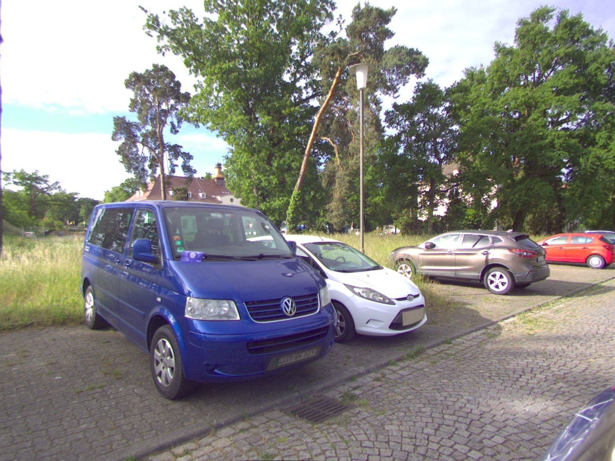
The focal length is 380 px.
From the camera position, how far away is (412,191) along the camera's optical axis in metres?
42.4

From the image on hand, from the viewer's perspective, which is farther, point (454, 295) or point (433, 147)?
point (433, 147)

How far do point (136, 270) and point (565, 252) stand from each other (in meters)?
19.3

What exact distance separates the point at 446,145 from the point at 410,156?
21.7 ft

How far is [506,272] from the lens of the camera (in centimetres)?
999

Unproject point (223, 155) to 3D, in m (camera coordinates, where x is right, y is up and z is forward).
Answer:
(-8.51, 7.26, 37.84)

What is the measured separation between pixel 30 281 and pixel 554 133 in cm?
4728

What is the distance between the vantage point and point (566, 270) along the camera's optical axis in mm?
15564

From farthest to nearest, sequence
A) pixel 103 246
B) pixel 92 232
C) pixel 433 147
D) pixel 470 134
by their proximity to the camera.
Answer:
pixel 433 147, pixel 470 134, pixel 92 232, pixel 103 246

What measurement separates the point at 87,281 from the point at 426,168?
39.1 m

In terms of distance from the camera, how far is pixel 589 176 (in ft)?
140

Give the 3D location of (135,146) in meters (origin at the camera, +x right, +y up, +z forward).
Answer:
(-21.62, 10.16, 46.45)

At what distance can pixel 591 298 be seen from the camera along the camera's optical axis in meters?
9.41

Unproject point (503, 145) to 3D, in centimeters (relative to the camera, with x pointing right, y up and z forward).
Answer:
(2392, 1005, 4848)

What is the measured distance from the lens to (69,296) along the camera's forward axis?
6.31 meters

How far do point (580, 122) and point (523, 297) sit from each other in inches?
2022

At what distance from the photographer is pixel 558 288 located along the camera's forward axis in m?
10.9

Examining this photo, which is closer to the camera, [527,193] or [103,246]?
[103,246]

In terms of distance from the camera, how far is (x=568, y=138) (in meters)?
42.3

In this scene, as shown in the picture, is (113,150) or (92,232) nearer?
(92,232)

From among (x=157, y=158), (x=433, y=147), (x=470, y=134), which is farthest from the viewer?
(x=157, y=158)

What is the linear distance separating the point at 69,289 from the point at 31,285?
40.3 inches

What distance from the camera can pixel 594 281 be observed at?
1226cm
